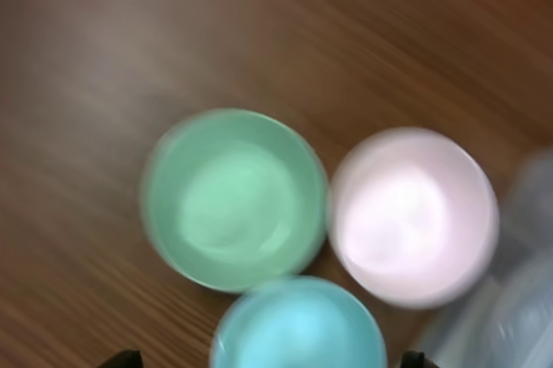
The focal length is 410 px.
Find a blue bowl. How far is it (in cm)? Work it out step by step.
Position in the image: (299, 356)
Edge pixels: (210, 362), (384, 362)
Apparent span = 384 − 210 = 174 px
Physical span ≈ 13.2 cm
Depth = focal length × physical span / apparent span = 410 × 13.2 / 174 = 31.1 cm
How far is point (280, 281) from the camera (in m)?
0.304
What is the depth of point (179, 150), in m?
0.295
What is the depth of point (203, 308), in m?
0.316
